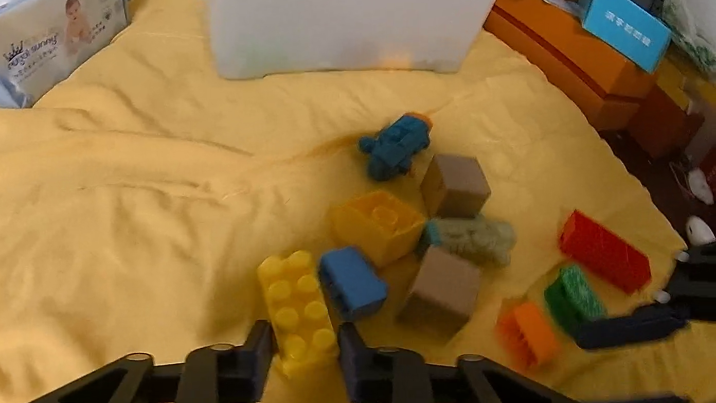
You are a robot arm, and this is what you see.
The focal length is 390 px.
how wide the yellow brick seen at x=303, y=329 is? ~22 mm
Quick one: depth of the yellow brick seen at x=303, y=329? ~143 mm
